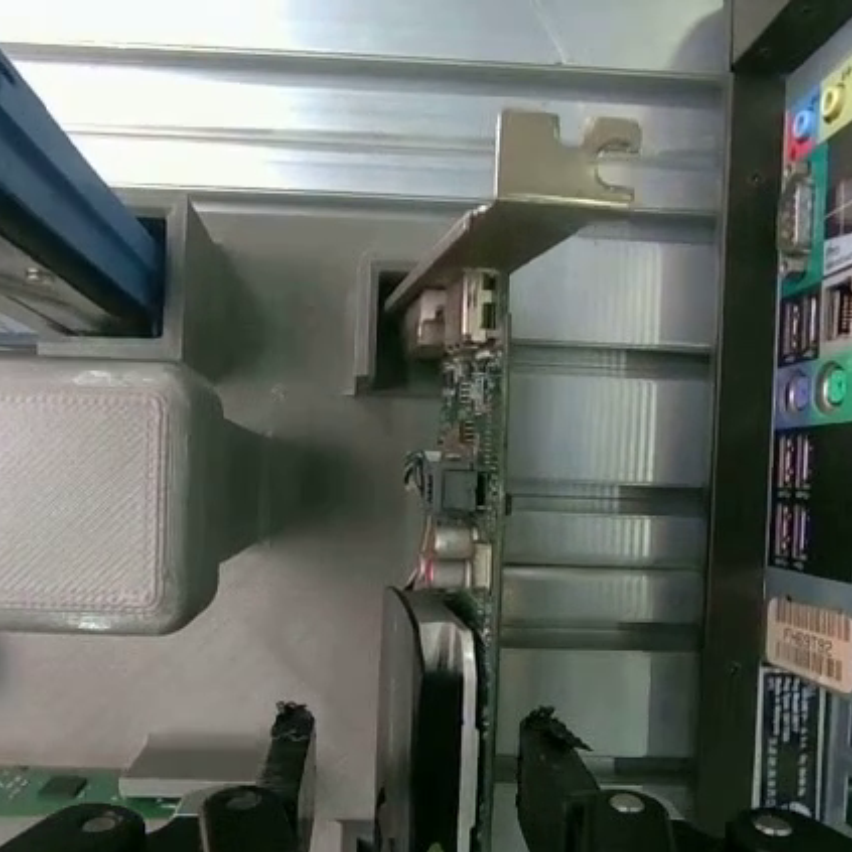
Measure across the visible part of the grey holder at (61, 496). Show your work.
Real span ≈ 2.8 cm
Edge pixels: (79, 359), (79, 633)
Apparent span = 633 - 359 = 274 px
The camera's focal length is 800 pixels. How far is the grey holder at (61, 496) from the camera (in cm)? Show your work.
Depth = focal length × real span / apparent span = 800 × 2.8 / 274 = 8.2 cm
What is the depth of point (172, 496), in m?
0.081
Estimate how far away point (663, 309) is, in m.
0.229
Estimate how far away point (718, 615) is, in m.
0.216
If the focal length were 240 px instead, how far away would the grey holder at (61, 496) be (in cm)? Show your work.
Depth = focal length × real span / apparent span = 240 × 2.8 / 274 = 2.5 cm
